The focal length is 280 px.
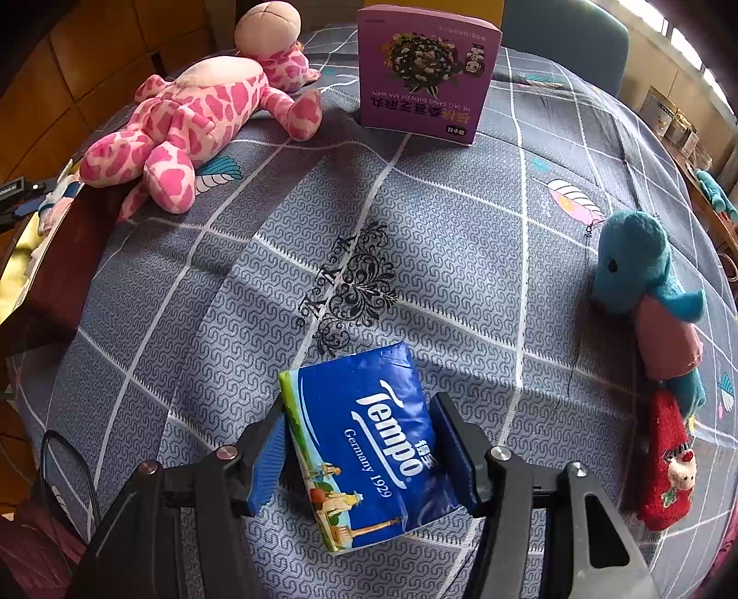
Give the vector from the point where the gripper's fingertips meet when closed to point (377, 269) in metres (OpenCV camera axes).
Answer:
(0.007, -0.064, 0.017)

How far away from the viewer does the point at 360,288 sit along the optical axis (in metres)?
0.142

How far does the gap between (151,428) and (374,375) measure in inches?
4.76

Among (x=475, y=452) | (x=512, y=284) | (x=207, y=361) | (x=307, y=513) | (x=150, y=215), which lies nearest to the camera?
(x=475, y=452)

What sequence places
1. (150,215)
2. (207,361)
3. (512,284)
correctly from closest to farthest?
(207,361), (512,284), (150,215)

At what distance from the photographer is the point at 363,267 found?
0.481ft

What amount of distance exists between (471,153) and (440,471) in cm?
23.1

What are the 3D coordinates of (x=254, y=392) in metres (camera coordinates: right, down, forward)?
(-0.048, 0.032, 0.118)

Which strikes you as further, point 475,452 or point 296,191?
point 296,191

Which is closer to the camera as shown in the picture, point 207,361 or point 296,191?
point 207,361

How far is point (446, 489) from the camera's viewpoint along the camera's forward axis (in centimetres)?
8.7

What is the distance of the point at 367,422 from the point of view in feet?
0.314

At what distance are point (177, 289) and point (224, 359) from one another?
61 mm

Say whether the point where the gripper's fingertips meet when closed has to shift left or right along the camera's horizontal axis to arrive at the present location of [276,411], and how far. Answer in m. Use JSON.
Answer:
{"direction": "left", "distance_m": 0.034}

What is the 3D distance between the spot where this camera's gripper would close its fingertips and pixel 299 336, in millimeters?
43

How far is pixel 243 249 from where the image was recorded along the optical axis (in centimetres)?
15.0

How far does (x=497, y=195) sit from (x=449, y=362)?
0.135 meters

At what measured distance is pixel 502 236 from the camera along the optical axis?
16.1cm

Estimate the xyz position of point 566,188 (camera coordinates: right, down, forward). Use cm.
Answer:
(18.3, -12.0, 18.4)

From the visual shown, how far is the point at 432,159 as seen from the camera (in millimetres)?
188

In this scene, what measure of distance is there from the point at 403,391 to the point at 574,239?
18.0cm

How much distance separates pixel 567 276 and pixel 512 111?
10.57 inches

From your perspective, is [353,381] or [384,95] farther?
[384,95]

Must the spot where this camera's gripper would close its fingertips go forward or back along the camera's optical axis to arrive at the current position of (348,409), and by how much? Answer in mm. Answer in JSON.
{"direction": "back", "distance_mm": 32}

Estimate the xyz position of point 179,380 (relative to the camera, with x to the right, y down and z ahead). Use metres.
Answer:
(-0.093, 0.030, 0.120)

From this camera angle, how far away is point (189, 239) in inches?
6.13

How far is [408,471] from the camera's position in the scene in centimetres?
8.9
